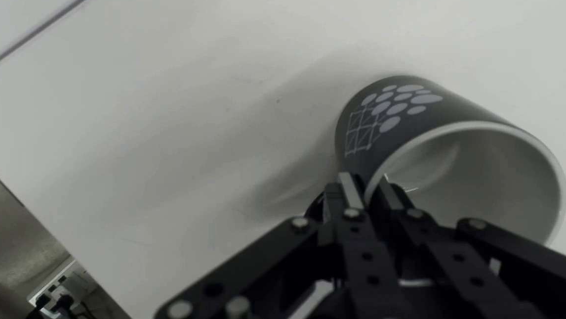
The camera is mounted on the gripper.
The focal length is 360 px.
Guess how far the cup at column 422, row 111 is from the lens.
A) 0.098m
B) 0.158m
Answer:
B)
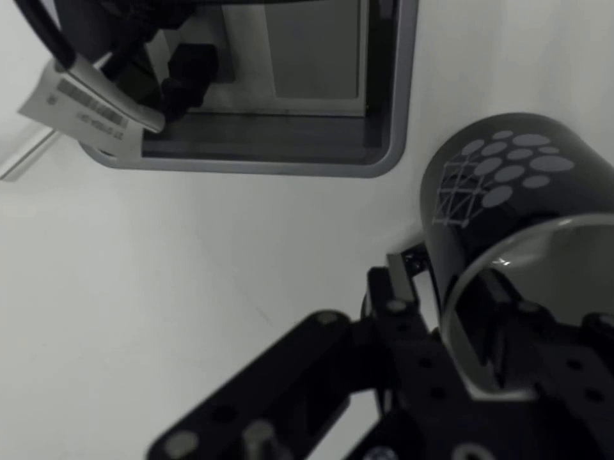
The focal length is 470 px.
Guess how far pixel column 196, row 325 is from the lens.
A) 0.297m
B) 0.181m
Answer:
A)
